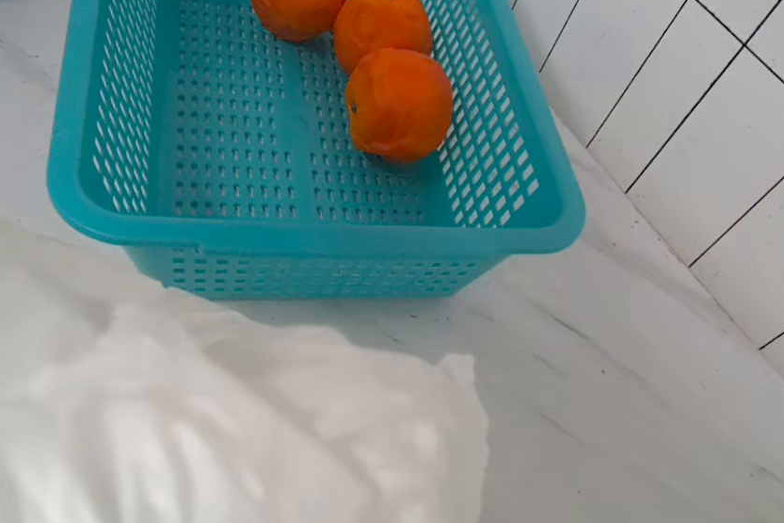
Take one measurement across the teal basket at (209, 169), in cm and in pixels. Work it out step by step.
Actual size ≈ 26.2 cm
Edge pixels: (68, 36), (547, 109)
Size in pixels = √((547 − 68)² + (109 − 36)²) = 485 px
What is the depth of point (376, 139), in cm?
42.7
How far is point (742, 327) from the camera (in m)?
0.484
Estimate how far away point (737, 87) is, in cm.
43.6
